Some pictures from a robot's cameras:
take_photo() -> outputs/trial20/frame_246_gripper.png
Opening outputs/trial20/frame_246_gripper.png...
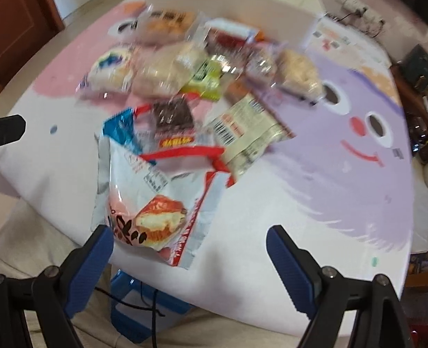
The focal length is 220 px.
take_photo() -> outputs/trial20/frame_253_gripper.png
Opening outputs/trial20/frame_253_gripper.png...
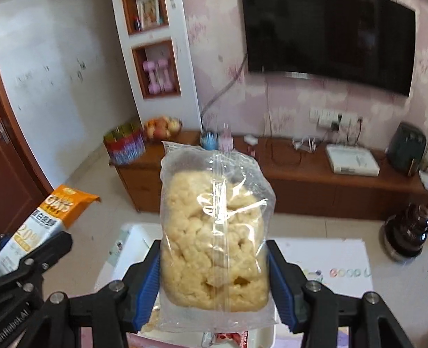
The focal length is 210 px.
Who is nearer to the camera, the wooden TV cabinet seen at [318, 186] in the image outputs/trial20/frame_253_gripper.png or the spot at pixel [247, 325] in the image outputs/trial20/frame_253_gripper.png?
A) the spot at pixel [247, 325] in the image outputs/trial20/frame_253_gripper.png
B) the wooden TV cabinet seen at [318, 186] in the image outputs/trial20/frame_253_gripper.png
A
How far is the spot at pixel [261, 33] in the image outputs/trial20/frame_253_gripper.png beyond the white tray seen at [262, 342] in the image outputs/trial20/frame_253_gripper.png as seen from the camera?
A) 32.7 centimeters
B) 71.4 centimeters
B
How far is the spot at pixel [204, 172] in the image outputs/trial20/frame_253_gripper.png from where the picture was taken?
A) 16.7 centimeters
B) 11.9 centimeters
B
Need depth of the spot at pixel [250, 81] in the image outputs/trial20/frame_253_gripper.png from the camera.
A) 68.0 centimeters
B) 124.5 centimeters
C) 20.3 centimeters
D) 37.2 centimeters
B
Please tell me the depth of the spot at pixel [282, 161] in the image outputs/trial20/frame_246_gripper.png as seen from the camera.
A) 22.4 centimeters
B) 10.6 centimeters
A
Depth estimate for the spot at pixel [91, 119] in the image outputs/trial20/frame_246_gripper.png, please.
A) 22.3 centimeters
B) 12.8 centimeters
A
